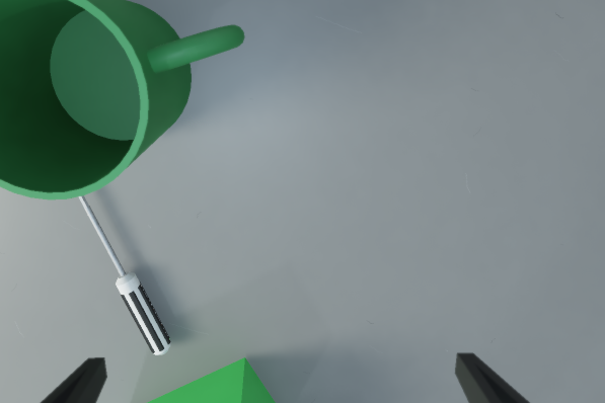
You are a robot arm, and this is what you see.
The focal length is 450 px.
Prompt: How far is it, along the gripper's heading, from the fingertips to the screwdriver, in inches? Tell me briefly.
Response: Something like 6.0in.

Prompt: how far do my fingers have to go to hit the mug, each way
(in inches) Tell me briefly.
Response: 4.8in left, 2.0in up and 6.3in forward.

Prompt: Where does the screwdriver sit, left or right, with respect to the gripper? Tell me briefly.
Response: Left, as far as I can tell.

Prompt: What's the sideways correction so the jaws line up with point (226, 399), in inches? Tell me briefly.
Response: Should be 1.2in left.

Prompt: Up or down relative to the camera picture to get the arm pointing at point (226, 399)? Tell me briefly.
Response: In the picture, down.

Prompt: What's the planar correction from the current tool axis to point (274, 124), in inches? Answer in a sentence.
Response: Jog 0.1in left and 1.1in up.

